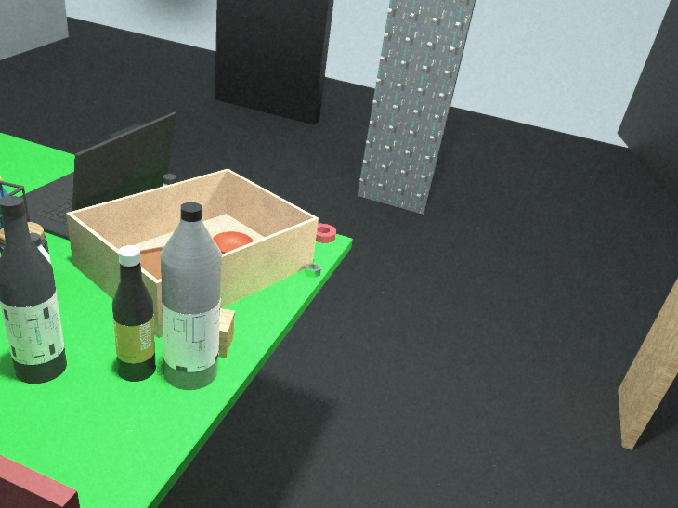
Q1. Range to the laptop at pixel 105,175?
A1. about 125 centimeters

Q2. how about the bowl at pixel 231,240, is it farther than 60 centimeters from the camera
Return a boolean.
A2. true

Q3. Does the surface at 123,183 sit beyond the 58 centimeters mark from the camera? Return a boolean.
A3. true

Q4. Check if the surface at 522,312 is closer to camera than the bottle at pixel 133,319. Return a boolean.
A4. false

